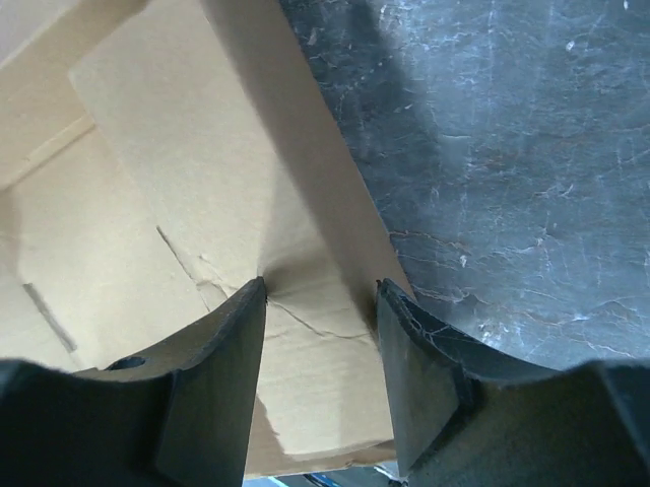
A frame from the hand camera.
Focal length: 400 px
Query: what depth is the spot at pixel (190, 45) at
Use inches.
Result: The range from the camera to the spot at pixel (190, 45) is 4.7 inches.
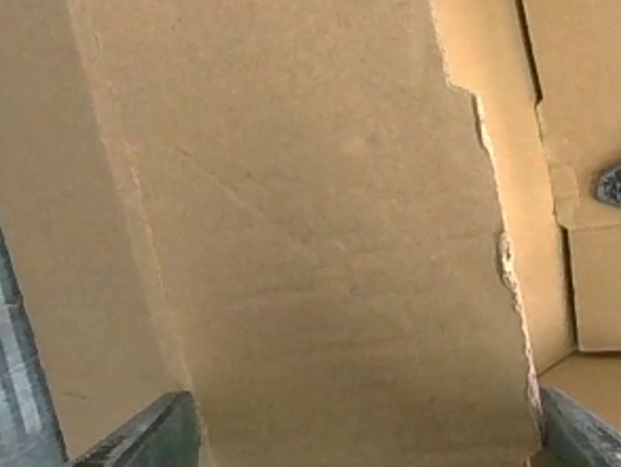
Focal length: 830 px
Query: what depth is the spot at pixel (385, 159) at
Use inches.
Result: The range from the camera to the spot at pixel (385, 159) is 5.2 inches.
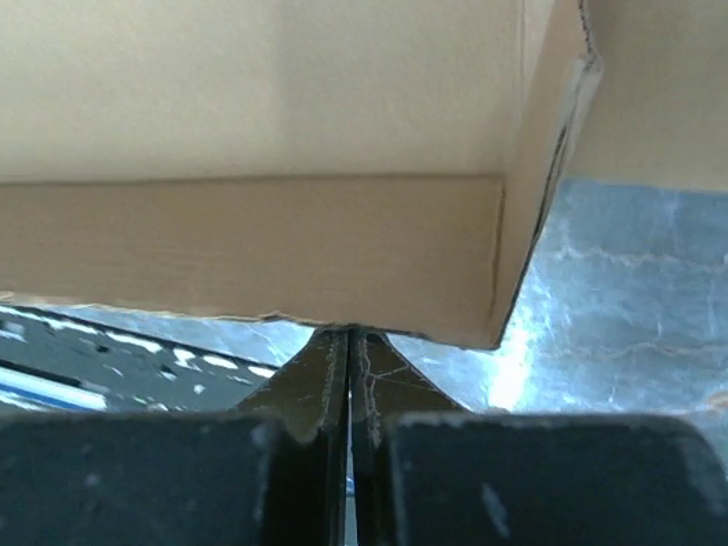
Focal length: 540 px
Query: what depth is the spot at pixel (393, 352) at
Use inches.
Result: The range from the camera to the spot at pixel (393, 352) is 4.2 inches.
